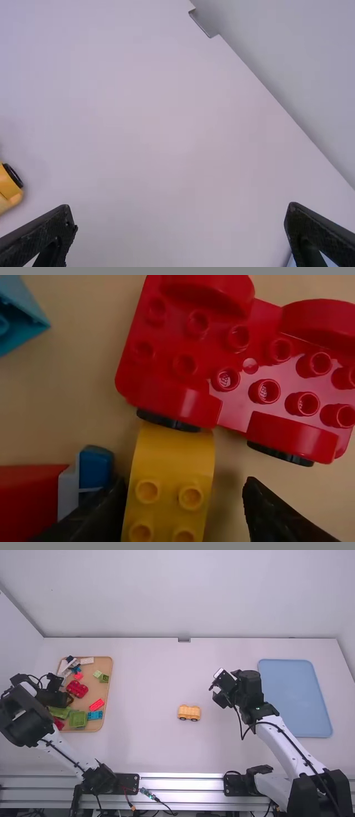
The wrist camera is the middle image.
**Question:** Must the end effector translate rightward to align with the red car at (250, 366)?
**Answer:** yes

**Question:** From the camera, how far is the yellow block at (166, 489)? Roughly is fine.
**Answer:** 0.08 m

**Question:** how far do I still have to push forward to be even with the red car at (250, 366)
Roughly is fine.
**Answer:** 0.01 m

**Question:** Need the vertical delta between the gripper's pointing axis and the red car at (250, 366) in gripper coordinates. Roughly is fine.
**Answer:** up: 0.05 m

